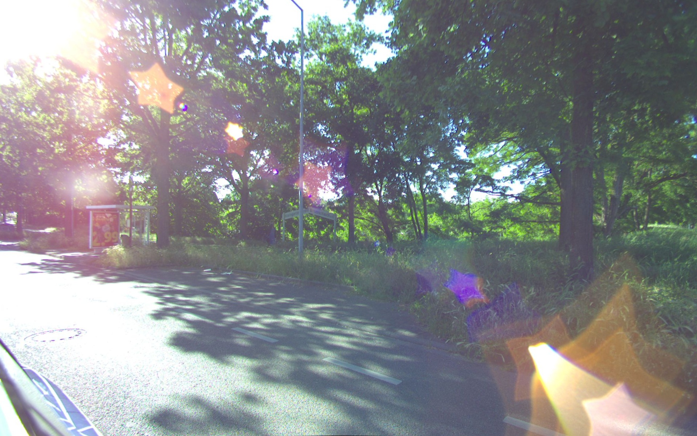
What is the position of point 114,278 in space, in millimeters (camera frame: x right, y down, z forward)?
(-6817, 1788, 10787)

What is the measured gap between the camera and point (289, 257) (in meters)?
11.0

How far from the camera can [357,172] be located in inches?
578

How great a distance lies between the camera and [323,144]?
18.3m

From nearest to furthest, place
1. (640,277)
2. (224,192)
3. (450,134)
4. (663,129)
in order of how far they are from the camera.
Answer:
1. (640,277)
2. (663,129)
3. (450,134)
4. (224,192)

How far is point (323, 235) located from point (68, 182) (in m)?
18.0

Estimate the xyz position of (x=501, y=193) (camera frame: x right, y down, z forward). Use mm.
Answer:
(9510, -1354, 21807)

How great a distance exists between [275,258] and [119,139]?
19812 mm

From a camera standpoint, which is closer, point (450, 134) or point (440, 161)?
point (450, 134)

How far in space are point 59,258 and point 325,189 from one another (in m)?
13.3

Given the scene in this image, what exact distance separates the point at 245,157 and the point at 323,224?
826cm

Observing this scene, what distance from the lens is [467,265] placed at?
21.5ft

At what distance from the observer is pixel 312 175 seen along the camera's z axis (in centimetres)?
1723

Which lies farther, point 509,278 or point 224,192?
point 224,192

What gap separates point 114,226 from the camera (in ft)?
62.8

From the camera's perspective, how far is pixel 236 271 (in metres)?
11.2

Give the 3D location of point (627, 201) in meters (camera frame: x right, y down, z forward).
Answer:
(25.10, -1.28, 31.99)

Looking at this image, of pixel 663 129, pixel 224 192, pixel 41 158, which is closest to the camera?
pixel 663 129

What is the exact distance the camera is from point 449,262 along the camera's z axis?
272 inches

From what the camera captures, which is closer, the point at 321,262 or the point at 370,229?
the point at 321,262

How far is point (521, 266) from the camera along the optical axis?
6.83 m

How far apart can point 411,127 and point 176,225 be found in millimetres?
30989

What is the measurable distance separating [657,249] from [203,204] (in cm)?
3182
